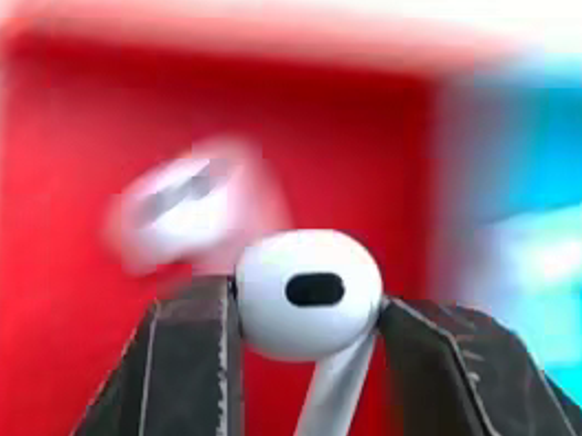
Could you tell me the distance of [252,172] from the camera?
0.512ft

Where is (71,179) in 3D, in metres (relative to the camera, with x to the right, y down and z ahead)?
(-0.038, -0.007, 0.149)

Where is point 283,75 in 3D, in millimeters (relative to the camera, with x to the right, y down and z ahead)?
(-1, -25, 159)

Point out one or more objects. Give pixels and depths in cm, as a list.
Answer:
- earbud (311, 298): 10.0 cm

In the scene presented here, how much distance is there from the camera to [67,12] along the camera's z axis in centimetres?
15.0

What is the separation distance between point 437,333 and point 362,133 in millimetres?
82

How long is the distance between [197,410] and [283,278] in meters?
0.033

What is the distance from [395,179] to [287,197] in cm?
2.1

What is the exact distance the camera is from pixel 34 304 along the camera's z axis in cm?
14.7

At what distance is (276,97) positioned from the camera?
6.23 inches

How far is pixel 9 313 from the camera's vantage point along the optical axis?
0.146 m

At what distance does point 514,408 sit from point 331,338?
3.1cm

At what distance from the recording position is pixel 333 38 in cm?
16.3

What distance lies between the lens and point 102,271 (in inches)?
5.89

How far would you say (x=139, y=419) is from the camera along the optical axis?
2.70 inches
